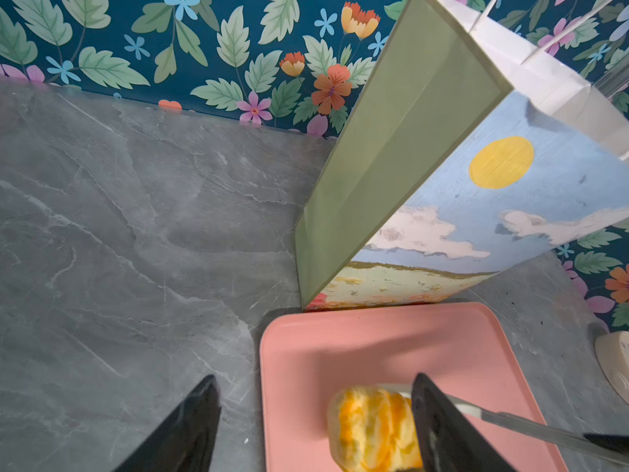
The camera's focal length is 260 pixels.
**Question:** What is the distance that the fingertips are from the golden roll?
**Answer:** From the end effector fingertips to the golden roll it is 15.3 cm.

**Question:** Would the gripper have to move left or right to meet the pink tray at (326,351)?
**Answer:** Aligning the TCP with the pink tray requires a shift to the right.

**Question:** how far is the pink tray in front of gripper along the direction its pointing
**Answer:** To be level with the pink tray, the gripper must still advance 15.2 cm.

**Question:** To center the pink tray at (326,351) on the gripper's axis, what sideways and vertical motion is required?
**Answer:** The alignment correction needed for the pink tray at (326,351) in gripper coordinates is 1.3 cm to the right and 15.4 cm down.

